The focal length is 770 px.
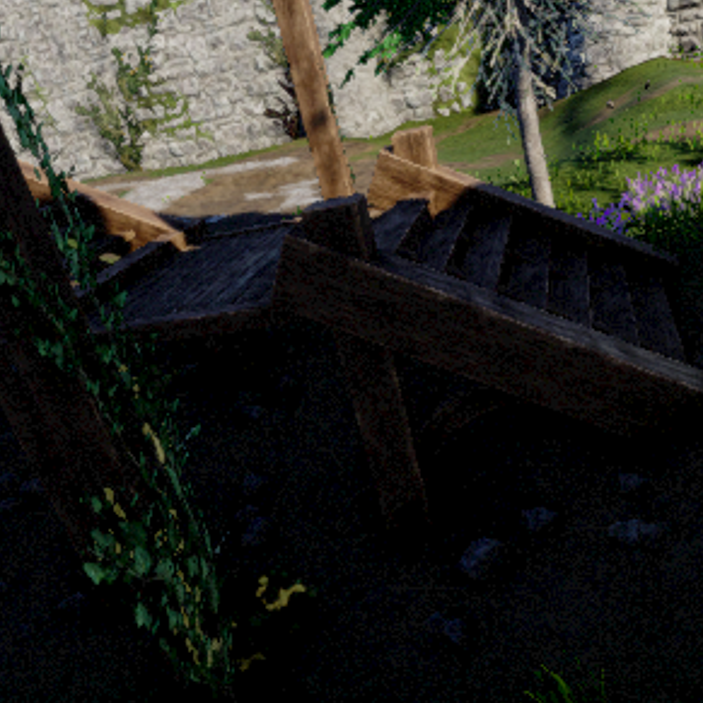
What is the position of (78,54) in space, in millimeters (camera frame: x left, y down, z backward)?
(10378, -11234, -33360)

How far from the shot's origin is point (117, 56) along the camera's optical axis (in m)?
32.8

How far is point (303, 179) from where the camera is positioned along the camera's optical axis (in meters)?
25.7

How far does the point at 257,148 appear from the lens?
108ft

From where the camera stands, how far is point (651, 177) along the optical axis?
13.7 meters

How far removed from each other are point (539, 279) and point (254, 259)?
2593mm

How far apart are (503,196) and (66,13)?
29959 mm

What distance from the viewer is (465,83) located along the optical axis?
30048 millimetres

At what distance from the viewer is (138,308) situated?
670cm

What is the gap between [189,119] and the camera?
3323cm

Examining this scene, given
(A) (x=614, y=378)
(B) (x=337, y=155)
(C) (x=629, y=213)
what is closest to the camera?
(A) (x=614, y=378)

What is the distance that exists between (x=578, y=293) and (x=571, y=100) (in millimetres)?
20962

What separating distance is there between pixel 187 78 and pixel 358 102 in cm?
718

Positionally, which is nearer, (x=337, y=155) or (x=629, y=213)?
(x=337, y=155)

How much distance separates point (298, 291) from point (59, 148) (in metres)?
32.9

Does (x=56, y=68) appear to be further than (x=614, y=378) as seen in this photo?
Yes

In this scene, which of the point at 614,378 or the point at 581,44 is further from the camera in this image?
the point at 581,44

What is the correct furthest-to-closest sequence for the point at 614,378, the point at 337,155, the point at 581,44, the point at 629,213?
the point at 581,44, the point at 629,213, the point at 337,155, the point at 614,378

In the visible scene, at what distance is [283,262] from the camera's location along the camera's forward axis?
530 centimetres

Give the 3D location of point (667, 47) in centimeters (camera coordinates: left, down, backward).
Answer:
(-1012, -939, -2518)

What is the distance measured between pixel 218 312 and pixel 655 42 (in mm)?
23742

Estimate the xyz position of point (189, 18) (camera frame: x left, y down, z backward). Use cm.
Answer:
(578, -1212, -3174)

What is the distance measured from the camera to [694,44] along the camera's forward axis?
2488cm
